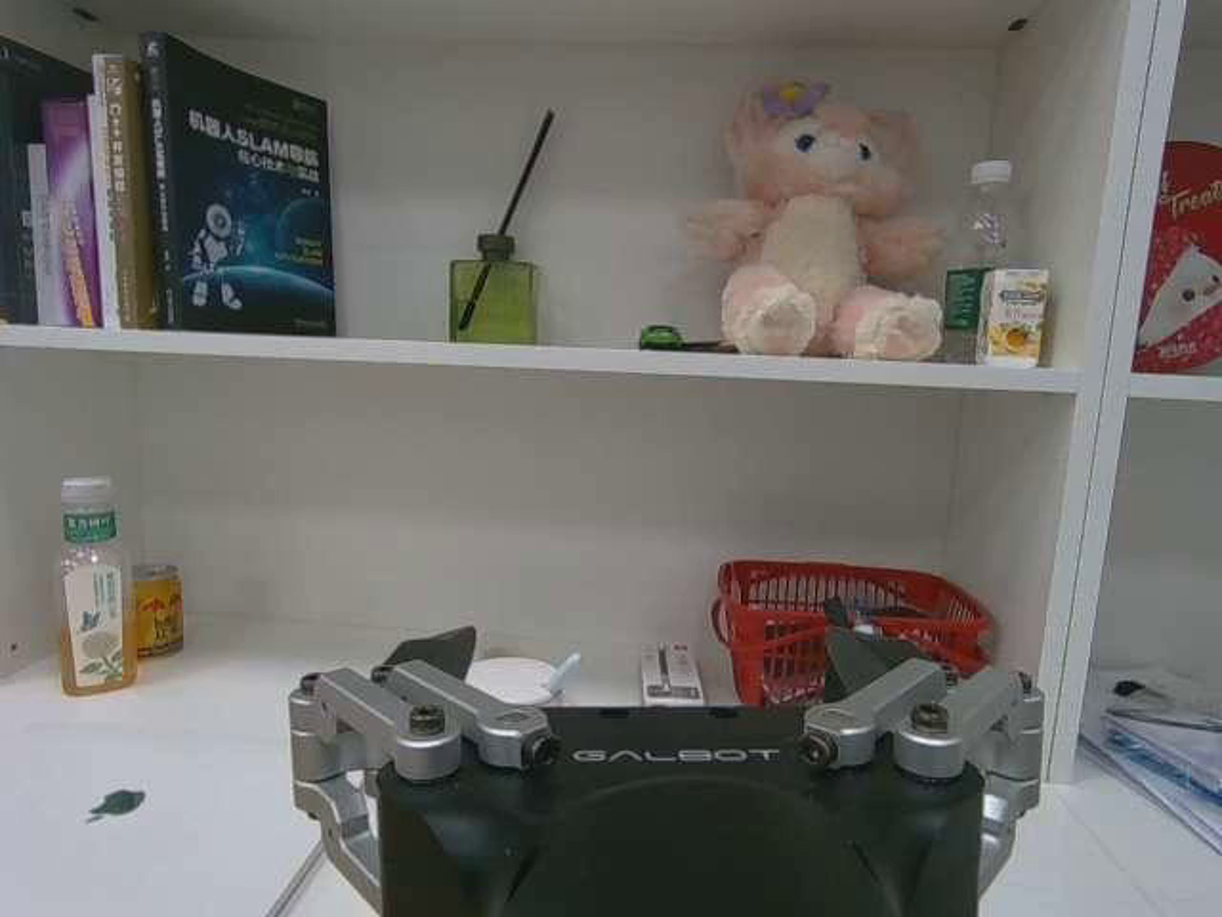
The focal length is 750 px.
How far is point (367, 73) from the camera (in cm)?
78.1
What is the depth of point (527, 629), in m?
0.86
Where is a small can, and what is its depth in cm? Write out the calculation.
Pixel: (159, 587)
Endpoints: (156, 565), (161, 654)
Span in pixels = sqrt((161 - 156)^2 + (654 - 565)^2) = 89 px
Real span ≈ 9.2 cm
Depth = focal length * real span / span in pixels = 750 * 9.2 / 89 = 77.5 cm
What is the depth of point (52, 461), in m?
0.75
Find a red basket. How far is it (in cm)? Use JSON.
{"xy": [770, 619], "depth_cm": 66.2}
